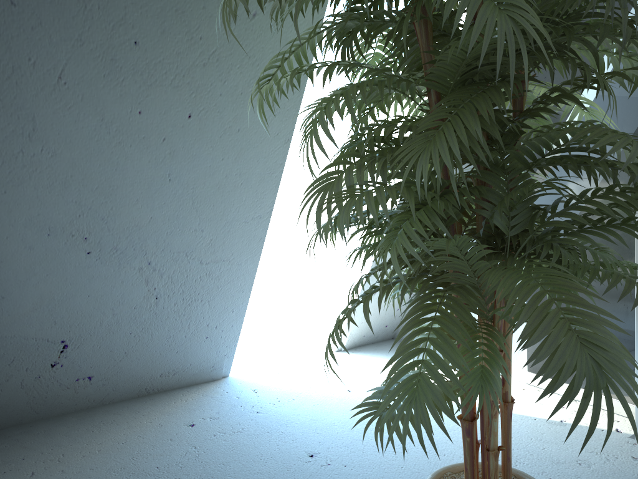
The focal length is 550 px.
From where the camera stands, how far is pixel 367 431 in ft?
7.22

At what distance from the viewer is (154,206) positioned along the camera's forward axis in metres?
2.01

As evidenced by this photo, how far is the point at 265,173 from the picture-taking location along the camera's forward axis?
214 centimetres

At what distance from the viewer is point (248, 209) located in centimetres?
222

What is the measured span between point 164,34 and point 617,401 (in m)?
2.16

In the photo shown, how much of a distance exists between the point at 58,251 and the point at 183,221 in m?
0.45

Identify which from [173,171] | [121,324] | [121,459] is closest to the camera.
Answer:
[173,171]

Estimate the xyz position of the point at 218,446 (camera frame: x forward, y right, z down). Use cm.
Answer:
(214, -39, 80)

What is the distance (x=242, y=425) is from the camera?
2.32 meters

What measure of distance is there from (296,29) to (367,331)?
2.62 m

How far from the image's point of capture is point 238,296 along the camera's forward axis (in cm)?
255

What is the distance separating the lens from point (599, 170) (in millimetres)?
1109

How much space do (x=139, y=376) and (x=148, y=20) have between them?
167cm

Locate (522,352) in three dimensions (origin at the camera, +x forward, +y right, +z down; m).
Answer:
(2.62, 0.97, 0.53)

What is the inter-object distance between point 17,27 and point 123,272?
0.98 metres

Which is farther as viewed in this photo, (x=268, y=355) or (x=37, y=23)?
(x=268, y=355)

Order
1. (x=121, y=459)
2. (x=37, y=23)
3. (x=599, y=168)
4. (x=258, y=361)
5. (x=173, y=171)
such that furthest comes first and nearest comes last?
(x=258, y=361) > (x=121, y=459) > (x=173, y=171) > (x=37, y=23) > (x=599, y=168)

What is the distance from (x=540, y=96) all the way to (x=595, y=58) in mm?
132

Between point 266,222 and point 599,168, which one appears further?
point 266,222

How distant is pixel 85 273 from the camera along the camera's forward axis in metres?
2.06

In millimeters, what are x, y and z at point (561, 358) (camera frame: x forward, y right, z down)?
(761, 334, 164)

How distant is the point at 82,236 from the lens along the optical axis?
76.8 inches

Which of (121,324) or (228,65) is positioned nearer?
(228,65)
